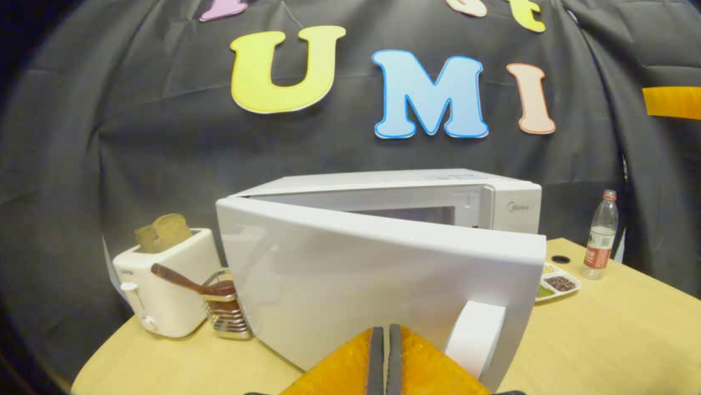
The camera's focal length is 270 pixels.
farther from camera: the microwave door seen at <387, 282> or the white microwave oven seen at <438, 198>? It would be the white microwave oven.
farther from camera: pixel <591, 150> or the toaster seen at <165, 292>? It would be pixel <591, 150>.
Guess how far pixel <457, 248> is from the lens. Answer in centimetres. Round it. Depth: 13 centimetres.
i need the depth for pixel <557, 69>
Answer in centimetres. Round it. The depth is 74 centimetres.
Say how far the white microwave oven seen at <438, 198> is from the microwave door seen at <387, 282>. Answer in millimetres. The distance is about 203 millimetres.
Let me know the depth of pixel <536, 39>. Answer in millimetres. 733 millimetres.
